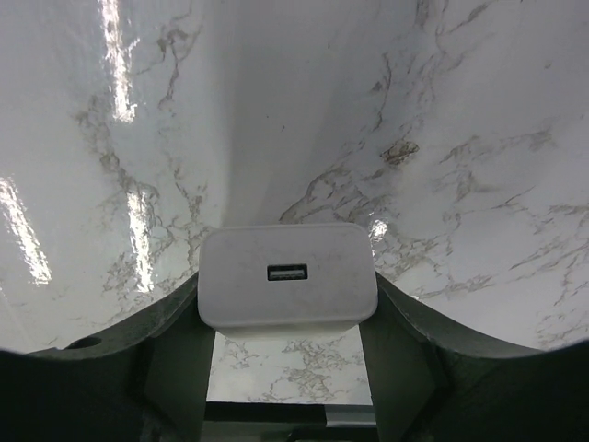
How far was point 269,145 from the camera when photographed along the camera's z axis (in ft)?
0.402

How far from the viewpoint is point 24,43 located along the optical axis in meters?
0.097

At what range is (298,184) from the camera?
134 millimetres

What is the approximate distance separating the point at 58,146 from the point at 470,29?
0.435ft

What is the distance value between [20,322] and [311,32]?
201mm

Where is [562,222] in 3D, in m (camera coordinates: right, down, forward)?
(0.118, 0.000, 0.156)

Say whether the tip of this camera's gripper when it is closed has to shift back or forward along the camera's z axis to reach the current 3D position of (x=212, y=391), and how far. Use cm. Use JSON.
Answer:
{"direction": "forward", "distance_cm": 10.7}

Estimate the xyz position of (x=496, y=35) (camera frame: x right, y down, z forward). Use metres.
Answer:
(0.058, -0.053, 0.102)

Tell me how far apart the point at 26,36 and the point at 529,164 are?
167 mm

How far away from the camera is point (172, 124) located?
115 mm

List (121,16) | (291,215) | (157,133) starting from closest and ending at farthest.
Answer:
(121,16) → (157,133) → (291,215)

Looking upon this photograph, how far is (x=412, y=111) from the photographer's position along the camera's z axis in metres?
0.116

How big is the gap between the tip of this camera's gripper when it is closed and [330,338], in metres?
0.084

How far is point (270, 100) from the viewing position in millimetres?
111

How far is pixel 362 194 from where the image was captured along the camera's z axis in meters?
0.139

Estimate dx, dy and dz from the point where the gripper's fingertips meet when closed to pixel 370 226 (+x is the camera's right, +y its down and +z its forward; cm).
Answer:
(3.4, -1.9, 0.2)

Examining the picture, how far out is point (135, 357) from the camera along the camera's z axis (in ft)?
0.218

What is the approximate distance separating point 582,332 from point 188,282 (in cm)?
24.6

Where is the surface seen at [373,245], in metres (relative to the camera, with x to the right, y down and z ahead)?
(0.036, 0.010, 0.159)

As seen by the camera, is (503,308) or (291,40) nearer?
(291,40)

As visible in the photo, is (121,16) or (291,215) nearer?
(121,16)

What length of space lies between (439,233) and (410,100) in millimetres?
66

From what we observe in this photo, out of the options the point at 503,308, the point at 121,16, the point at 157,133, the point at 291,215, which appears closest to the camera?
the point at 121,16

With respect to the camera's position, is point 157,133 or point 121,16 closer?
point 121,16

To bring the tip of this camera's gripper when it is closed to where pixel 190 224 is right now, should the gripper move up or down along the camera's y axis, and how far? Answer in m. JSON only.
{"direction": "up", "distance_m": 0.020}

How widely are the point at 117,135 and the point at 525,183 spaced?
0.150 m

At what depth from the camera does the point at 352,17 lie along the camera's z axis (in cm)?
9.7
